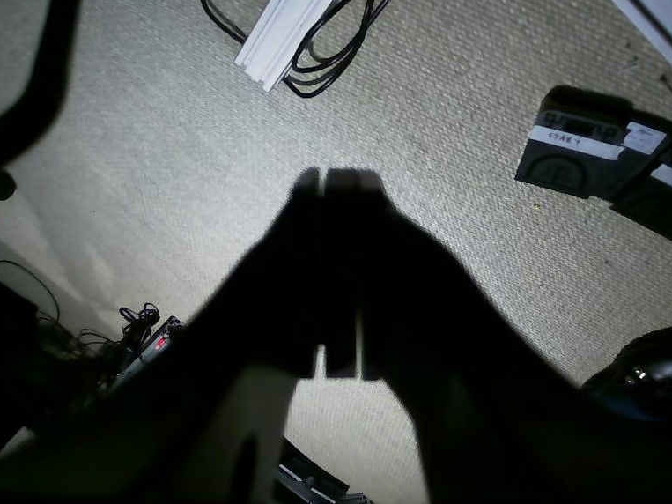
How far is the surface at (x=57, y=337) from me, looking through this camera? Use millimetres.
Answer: 1657mm
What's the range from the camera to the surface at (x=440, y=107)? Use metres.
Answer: 0.640m
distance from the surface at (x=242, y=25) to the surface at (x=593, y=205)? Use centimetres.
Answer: 55.1cm
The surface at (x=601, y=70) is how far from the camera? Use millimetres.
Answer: 538mm
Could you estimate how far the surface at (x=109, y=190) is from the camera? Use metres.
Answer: 1.034m
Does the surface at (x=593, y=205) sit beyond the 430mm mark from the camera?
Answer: Yes
